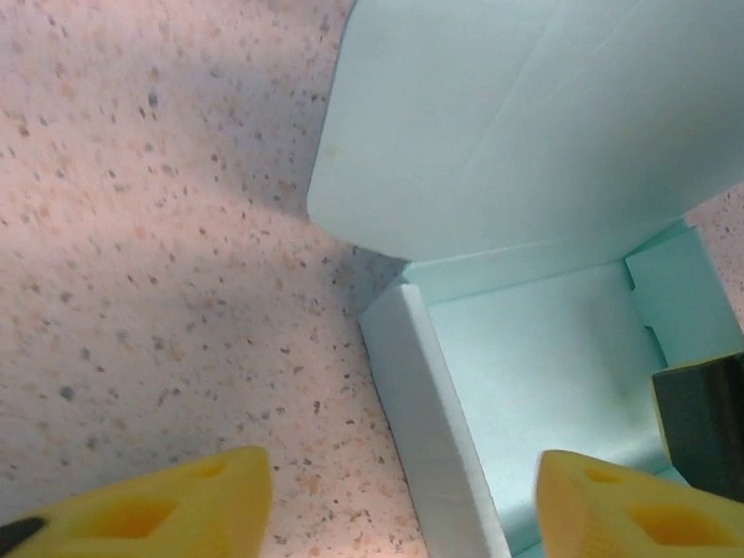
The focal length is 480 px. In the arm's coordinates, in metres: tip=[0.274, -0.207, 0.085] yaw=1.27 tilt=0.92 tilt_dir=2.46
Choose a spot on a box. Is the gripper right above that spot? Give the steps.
Box: at (518, 148)
Spot straight below the gripper: (307, 474)
Gap right in the image: about 0.026 m
Gap up in the image: about 0.076 m
Image right, in the arm's axes = (cos(yaw), sin(yaw)) = (cos(1.27), sin(1.27)) = (0.296, 0.955)
Image up, in the arm's axes = (-sin(yaw), cos(yaw)) = (-0.955, 0.296)
Move = gap right * image right + gap up * image up = 0.026 * (0.296, 0.955) + 0.076 * (-0.955, 0.296) = (-0.065, 0.047) m
New position = tip + move = (0.274, -0.207) + (-0.065, 0.047) = (0.209, -0.160) m
Distance to move = sqrt((-0.065)^2 + 0.047^2) = 0.080 m
Lined up (within 0.02 m)? 0.080 >= 0.02, so no
